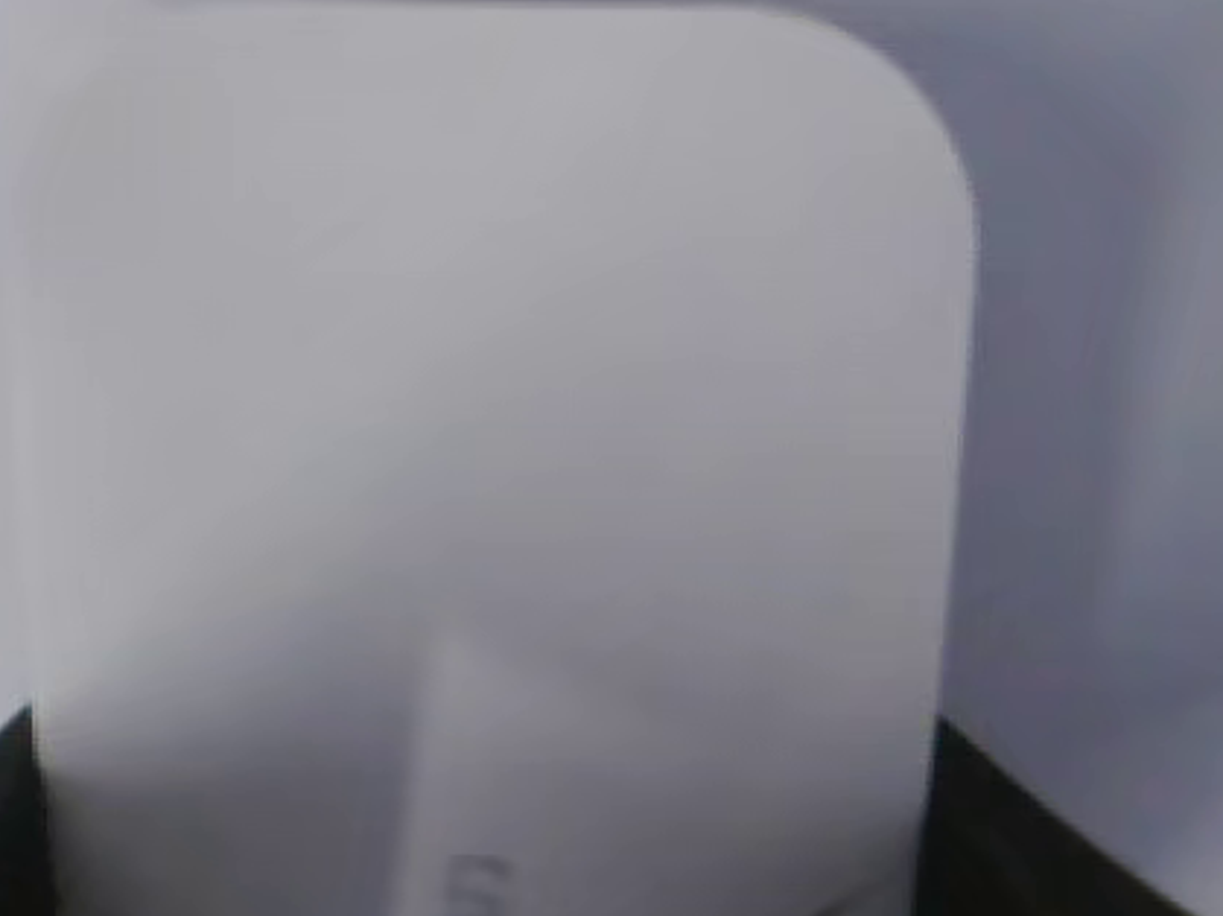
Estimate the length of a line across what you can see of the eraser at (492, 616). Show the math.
Physical size: about 6.1 cm
Endpoints: (39, 616), (944, 616)
Size in pixels = 944 - 39 = 905 px
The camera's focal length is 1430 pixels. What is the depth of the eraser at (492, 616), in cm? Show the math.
Depth = focal length * physical size / size in pixels = 1430 * 6.1 / 905 = 9.6 cm
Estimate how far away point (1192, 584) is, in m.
0.123
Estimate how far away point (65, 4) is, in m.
0.127
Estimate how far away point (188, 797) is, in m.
0.103
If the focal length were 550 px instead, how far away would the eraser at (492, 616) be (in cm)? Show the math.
Depth = focal length * physical size / size in pixels = 550 * 6.1 / 905 = 3.7 cm
